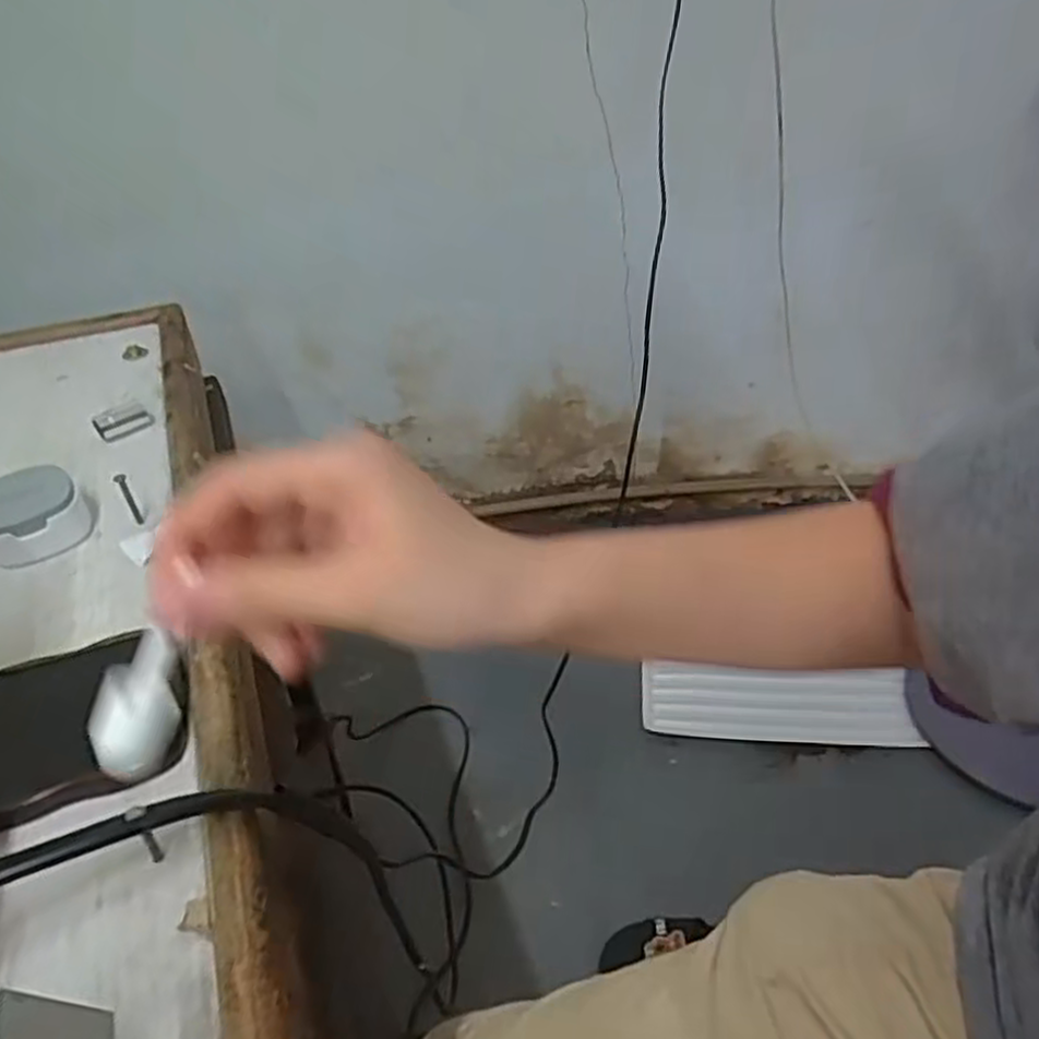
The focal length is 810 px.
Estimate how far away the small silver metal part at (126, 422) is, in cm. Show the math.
Edges: (95, 431), (148, 410)
Actual size ≈ 3.7 cm
Size in pixels = √((148 - 95)² + (431 - 410)²) = 57 px
Depth = focal length × actual size / size in pixels = 810 × 3.7 / 57 = 52.6 cm
